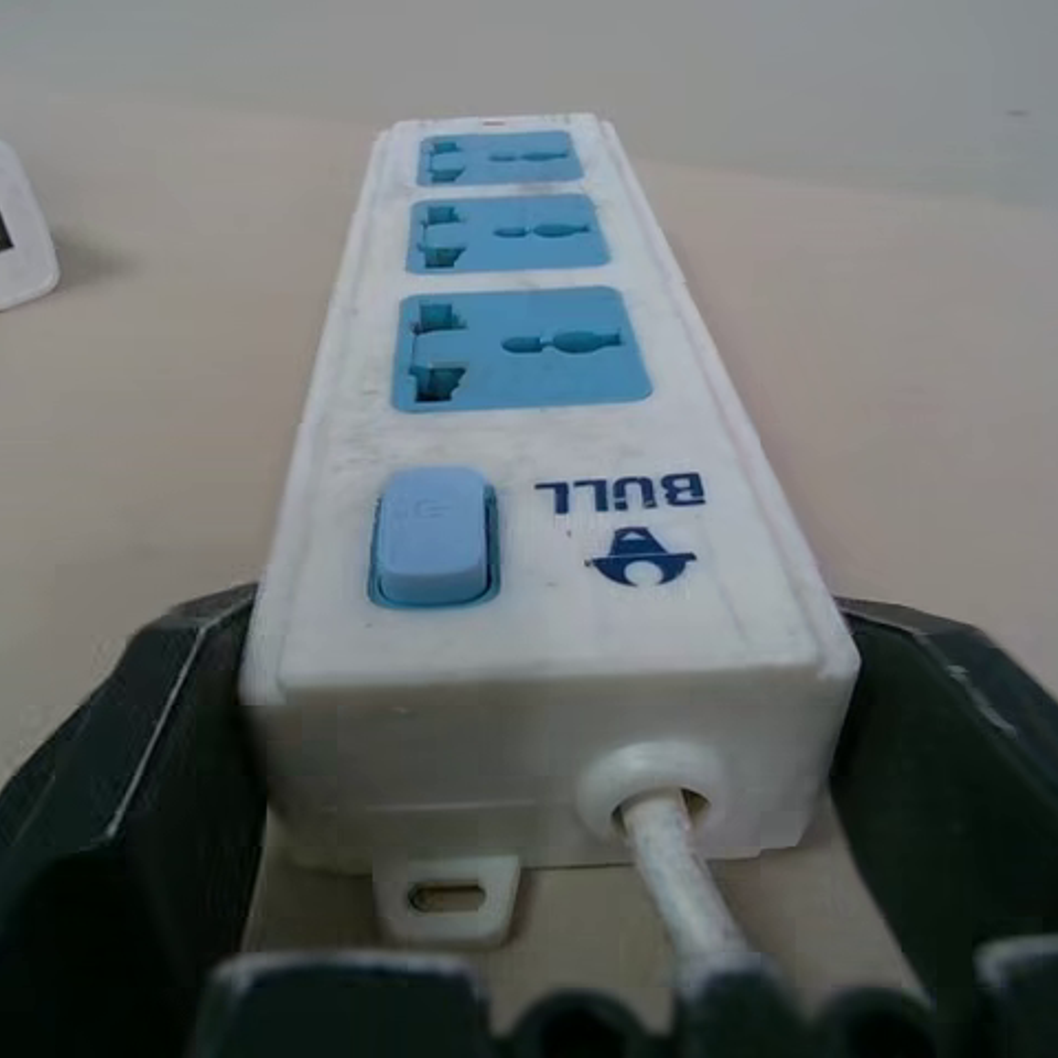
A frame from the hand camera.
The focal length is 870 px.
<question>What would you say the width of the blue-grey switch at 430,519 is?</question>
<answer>1.1 cm</answer>
